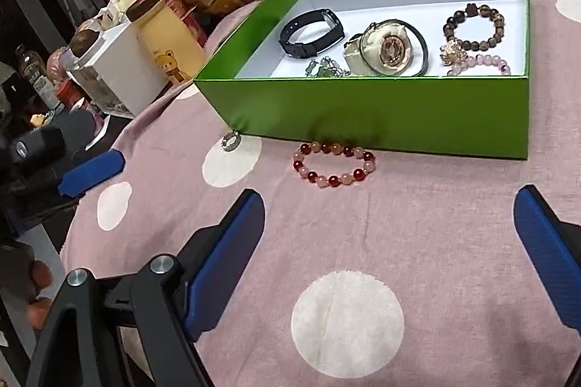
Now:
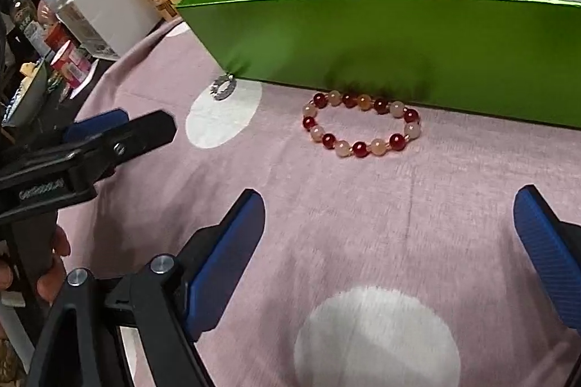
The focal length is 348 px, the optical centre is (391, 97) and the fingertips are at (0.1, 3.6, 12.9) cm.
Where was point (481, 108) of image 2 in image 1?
[417, 148]
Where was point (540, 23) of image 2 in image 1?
[456, 91]
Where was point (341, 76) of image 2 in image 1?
[320, 131]
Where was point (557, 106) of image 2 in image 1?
[469, 144]
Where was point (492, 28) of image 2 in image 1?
[424, 96]
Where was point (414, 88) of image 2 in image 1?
[371, 138]
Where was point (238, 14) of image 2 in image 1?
[240, 88]
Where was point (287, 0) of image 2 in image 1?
[278, 82]
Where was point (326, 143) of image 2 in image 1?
[310, 178]
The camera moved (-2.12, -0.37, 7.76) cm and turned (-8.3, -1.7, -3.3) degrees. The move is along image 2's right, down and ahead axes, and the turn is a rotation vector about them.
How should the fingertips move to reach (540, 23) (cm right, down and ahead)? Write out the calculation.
Match in image 1: (456, 91)
Lens distortion: too large to triangulate
Estimated depth ≈ 11.2 cm
Right of the camera ≈ 5.2 cm
Down from the camera ≈ -2.6 cm
From the fingertips = (right, down, depth) − fingertips = (5.2, -2.6, 11.2) − (0.1, 3.6, 12.9) = (5.1, -6.2, -1.7) cm
Between the fingers? no
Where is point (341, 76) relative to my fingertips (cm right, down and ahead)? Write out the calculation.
Match in image 1: (320, 131)
Lens distortion: too large to triangulate
Estimated depth ≈ 18.9 cm
Right of the camera = (x − centre x) × depth ÷ focal length = (341 − 391) × 18.9 ÷ 348 = -2.7 cm
Down from the camera = (y − centre y) × depth ÷ focal length = (76 − 97) × 18.9 ÷ 348 = -1.1 cm
From the fingertips = (right, down, depth) − fingertips = (-2.7, -1.1, 18.9) − (0.1, 3.6, 12.9) = (-2.8, -4.7, 6.0) cm
Between the fingers? no
